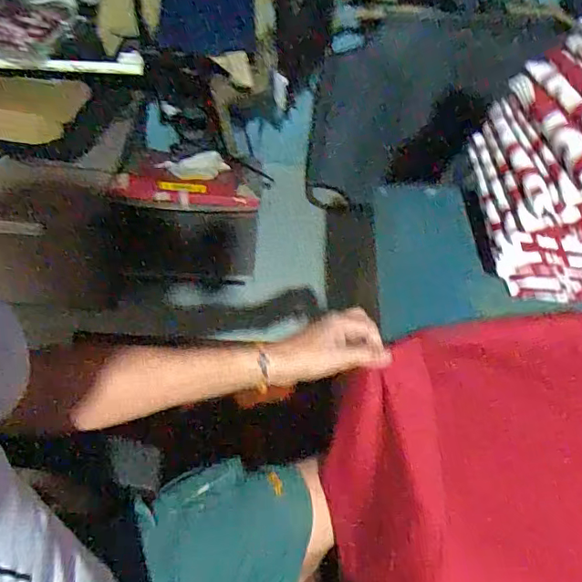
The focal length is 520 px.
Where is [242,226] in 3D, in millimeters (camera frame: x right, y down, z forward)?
(-133, -176, 1432)

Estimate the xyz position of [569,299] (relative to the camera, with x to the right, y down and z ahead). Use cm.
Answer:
(35.2, 1.1, 66.2)

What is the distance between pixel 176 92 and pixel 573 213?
3.296 ft

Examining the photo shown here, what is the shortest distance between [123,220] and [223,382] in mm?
873

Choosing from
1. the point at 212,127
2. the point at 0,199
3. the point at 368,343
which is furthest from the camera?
the point at 212,127

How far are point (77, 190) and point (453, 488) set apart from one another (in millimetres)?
1068

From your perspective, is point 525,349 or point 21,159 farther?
point 21,159

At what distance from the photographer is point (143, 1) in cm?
108.1

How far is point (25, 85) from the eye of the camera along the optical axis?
4.217ft

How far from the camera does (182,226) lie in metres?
1.377

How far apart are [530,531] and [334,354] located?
0.297 meters

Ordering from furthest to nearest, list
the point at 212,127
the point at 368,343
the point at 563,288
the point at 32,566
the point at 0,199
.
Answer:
the point at 212,127 → the point at 0,199 → the point at 563,288 → the point at 368,343 → the point at 32,566

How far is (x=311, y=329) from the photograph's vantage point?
59.3 cm

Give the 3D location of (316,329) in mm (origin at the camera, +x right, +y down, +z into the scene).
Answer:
(29, 44, 590)

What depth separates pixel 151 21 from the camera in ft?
3.673

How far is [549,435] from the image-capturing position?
0.590 m

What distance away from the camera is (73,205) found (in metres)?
1.266

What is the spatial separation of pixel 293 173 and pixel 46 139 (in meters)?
0.749

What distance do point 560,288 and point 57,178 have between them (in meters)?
1.114

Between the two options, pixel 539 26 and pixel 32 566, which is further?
pixel 539 26

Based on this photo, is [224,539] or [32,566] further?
[224,539]

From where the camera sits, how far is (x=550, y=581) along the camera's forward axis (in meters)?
0.572

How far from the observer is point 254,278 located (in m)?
1.480
